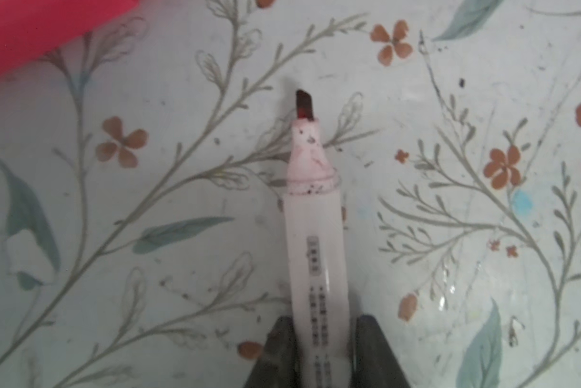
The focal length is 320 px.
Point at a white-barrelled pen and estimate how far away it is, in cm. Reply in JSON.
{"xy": [313, 245], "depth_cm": 8.3}
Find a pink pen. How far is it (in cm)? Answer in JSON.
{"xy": [12, 21], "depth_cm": 7.7}
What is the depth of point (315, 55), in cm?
9.4
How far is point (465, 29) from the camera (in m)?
0.096
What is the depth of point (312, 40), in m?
0.094
